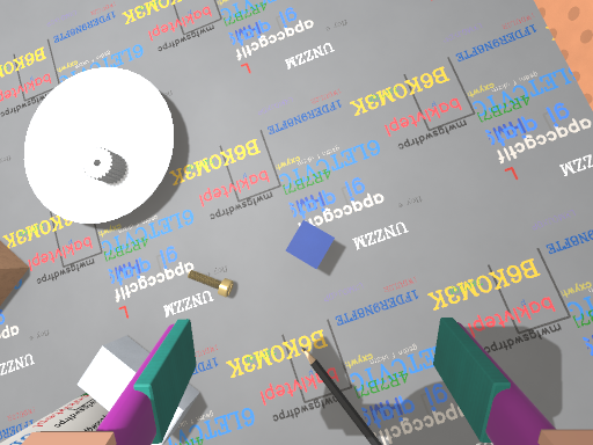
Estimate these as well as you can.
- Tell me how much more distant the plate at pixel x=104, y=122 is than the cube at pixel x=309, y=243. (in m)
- Just about 0.058 metres.
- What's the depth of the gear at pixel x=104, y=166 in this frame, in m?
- I'd say 0.254 metres.
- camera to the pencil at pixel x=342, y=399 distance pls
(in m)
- 0.229 metres or so.
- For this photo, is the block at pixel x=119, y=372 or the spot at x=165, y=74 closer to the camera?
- The nearer one is the block at pixel x=119, y=372.
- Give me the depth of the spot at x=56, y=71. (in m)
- I'd estimate 0.297 metres.
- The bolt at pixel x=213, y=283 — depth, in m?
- Approximately 0.246 metres.
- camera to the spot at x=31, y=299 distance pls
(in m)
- 0.273 metres.
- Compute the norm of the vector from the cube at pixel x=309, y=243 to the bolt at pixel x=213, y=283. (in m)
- They're about 0.095 metres apart.
